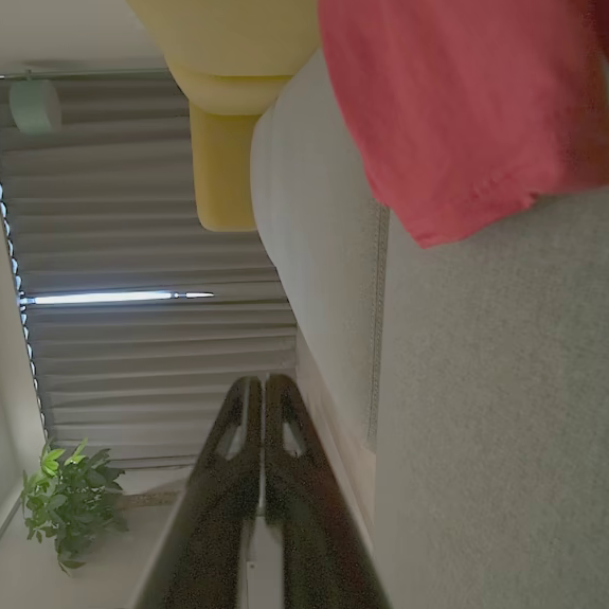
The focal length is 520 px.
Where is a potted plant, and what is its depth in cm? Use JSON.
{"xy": [71, 513], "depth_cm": 332.3}
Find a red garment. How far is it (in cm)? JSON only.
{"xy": [476, 15], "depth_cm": 13.4}
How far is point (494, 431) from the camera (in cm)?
21.7
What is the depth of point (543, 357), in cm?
18.2
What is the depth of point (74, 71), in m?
3.200
